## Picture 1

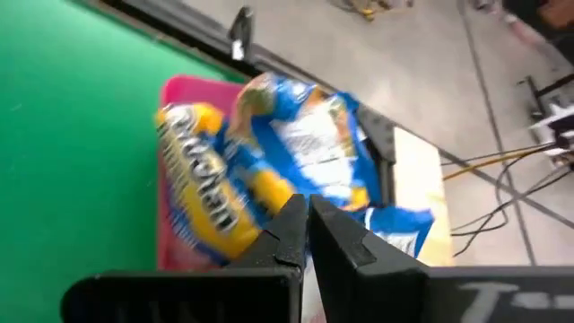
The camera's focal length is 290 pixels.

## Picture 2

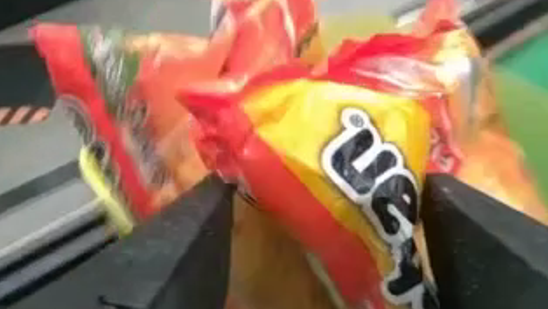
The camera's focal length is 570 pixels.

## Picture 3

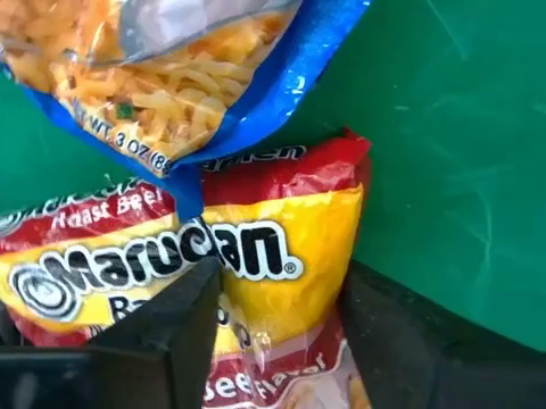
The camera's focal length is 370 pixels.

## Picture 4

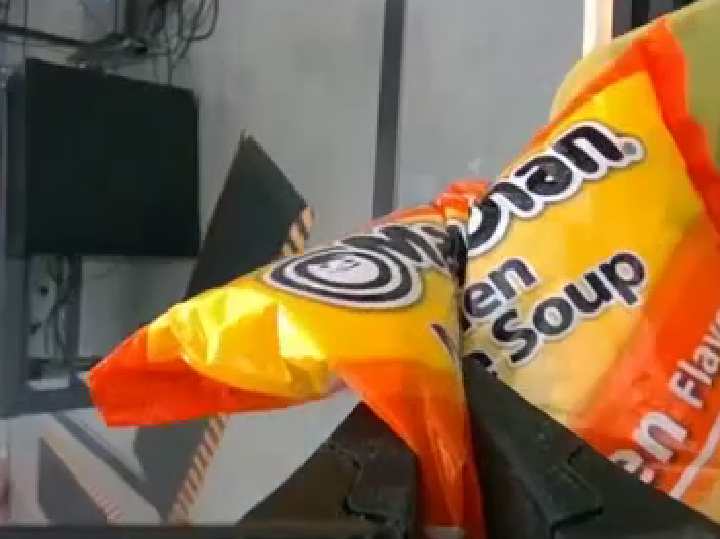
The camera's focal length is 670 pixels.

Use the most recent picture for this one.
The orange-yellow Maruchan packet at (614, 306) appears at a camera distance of 11.2 centimeters.
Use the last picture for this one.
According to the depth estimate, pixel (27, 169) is 204.3 centimeters from the camera.
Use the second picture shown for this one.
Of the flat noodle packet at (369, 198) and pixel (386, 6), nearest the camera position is the flat noodle packet at (369, 198).
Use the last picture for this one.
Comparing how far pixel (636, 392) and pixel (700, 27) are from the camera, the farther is pixel (700, 27).
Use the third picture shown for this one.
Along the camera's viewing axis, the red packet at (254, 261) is 9.0 centimeters out.
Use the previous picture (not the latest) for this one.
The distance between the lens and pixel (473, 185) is 10.3 centimeters.
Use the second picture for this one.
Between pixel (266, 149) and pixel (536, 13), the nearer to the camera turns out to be pixel (266, 149).
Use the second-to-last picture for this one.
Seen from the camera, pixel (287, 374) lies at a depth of 10.1 centimeters.
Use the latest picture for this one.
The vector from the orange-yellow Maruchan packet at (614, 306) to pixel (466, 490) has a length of 4.9 centimeters.
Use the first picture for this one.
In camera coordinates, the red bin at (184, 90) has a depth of 19.7 centimeters.
